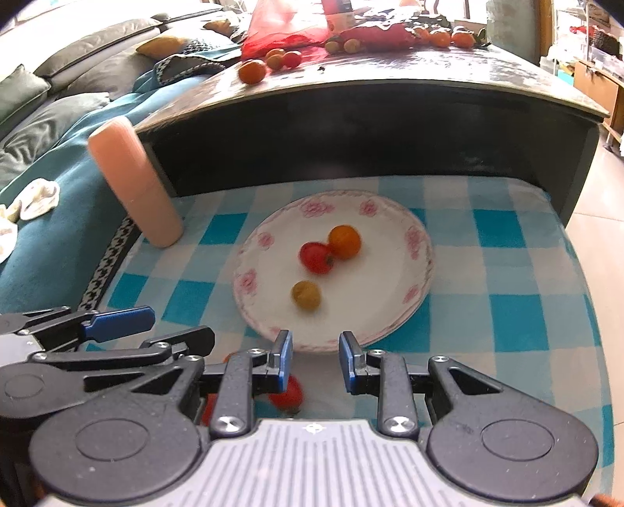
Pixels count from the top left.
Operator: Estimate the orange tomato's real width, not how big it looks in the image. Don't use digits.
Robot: Thirty-one millimetres.
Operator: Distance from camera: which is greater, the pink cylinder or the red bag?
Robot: The red bag.
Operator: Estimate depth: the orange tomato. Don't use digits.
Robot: Two hundred sixty-eight millimetres.
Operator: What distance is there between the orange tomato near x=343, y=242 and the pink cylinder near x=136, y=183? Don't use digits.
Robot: Two hundred forty-nine millimetres.
